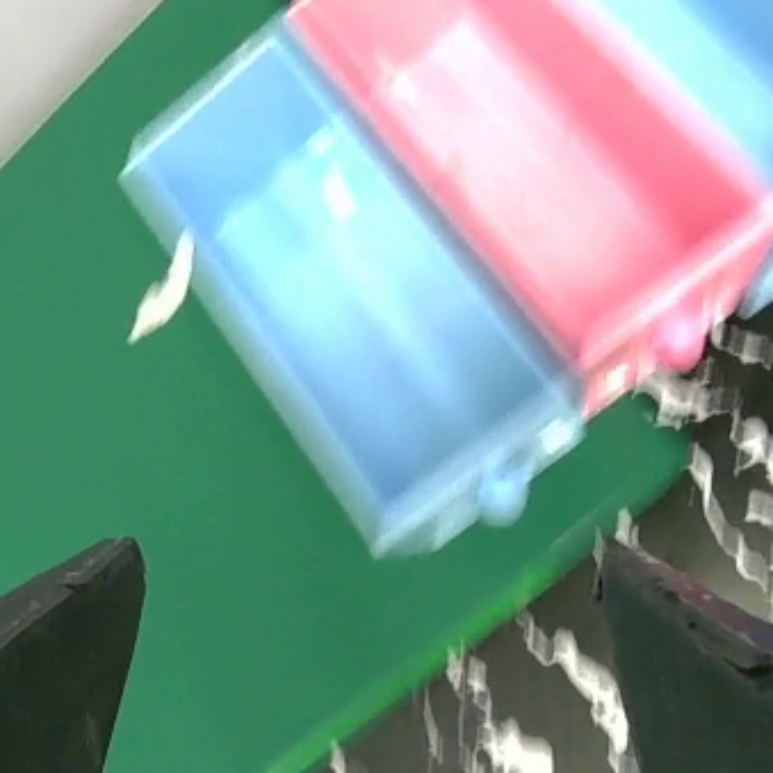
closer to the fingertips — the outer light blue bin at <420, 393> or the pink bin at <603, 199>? the outer light blue bin
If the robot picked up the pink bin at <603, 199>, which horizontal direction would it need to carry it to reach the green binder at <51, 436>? left
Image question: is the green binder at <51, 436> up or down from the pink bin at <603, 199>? down
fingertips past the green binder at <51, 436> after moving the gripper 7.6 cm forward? no
